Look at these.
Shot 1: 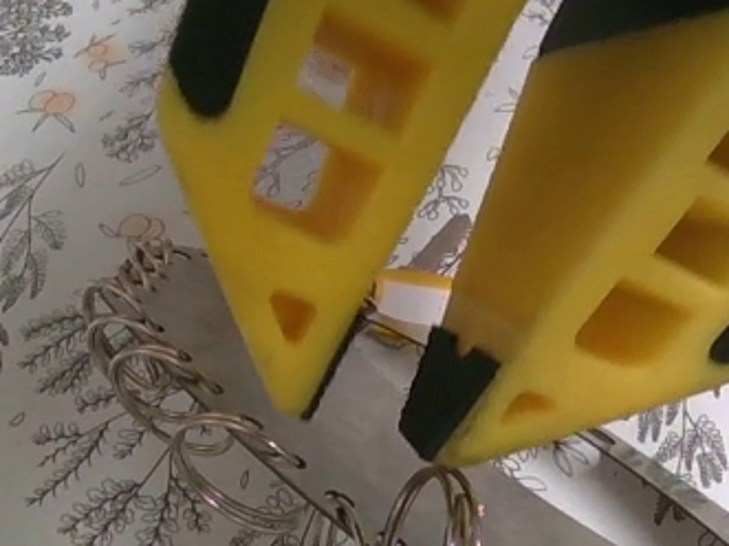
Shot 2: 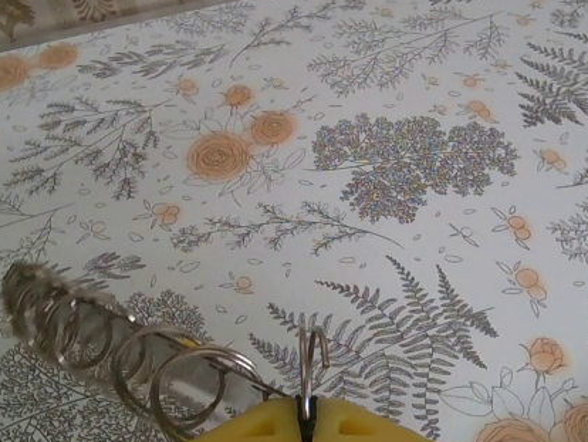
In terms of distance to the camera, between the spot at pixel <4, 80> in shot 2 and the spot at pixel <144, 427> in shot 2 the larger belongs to the spot at pixel <4, 80> in shot 2.
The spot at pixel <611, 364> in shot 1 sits 3.6 inches from the camera.
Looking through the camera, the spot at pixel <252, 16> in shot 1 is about 2.9 inches away.
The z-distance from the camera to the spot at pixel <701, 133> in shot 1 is 3.2 inches.
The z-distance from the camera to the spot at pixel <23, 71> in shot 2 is 15.9 inches.
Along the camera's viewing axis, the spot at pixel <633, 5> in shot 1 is 4.0 inches out.
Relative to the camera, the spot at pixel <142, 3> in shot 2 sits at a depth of 18.4 inches.
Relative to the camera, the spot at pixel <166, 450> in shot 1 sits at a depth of 8.3 inches.
